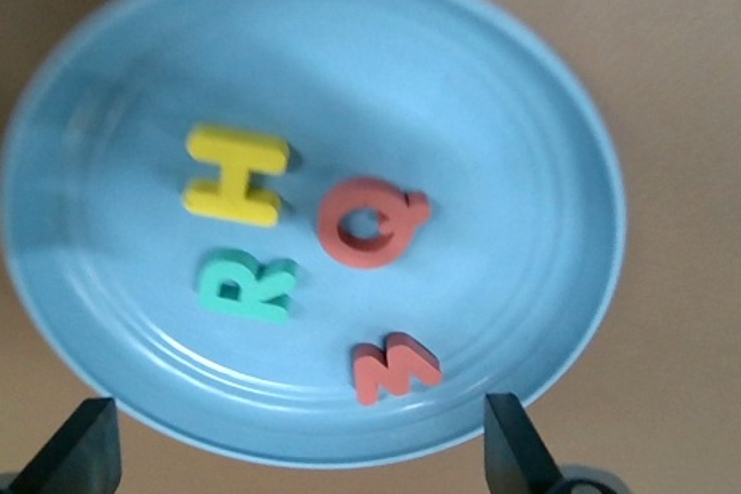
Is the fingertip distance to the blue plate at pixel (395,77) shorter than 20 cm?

yes

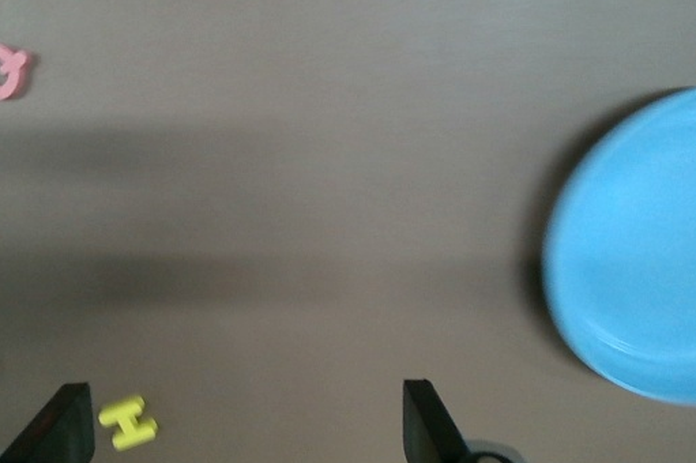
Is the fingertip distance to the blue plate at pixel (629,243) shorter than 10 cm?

no

